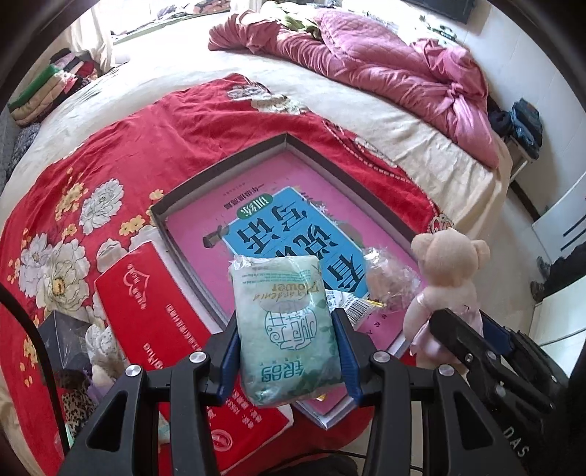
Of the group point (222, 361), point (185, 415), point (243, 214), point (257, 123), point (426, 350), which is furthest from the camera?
point (257, 123)

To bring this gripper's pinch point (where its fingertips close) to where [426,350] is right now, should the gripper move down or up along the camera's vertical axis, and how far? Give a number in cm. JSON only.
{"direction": "down", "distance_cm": 2.4}

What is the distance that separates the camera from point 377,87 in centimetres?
45.5

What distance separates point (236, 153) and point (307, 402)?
0.998 feet

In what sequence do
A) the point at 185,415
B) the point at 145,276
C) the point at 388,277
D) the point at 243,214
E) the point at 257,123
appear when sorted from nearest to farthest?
the point at 185,415
the point at 145,276
the point at 388,277
the point at 243,214
the point at 257,123

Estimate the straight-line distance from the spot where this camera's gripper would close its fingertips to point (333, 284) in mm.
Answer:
117

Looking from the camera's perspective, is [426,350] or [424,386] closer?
[424,386]

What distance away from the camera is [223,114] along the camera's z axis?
337 mm

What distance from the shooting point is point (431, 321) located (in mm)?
115

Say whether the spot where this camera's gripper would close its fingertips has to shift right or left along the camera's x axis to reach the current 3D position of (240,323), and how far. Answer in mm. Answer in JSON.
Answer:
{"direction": "left", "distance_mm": 22}

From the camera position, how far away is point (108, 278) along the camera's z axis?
0.136 m

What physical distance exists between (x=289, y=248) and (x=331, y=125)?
0.268 m

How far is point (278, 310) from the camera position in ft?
0.327

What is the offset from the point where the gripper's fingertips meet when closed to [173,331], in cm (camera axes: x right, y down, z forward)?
(-7.9, 1.6, 0.0)

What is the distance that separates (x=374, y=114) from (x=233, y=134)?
1.070 ft

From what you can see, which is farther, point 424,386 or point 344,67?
point 344,67

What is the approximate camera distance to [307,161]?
0.308 meters

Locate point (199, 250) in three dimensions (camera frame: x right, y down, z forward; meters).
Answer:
(-0.104, -0.007, 0.241)

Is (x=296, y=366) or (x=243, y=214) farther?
(x=243, y=214)

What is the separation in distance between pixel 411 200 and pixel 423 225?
0.133 feet

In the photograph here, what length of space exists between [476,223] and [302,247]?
0.339 meters

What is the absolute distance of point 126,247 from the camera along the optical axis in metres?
0.233

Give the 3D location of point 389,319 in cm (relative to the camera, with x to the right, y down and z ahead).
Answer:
(10.8, 6.9, 22.5)

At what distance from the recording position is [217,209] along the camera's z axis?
26.4cm

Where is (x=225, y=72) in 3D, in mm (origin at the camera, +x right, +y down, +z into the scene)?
(-201, -562, 497)

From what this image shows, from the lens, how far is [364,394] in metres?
0.062

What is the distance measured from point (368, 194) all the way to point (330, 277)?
0.117 meters
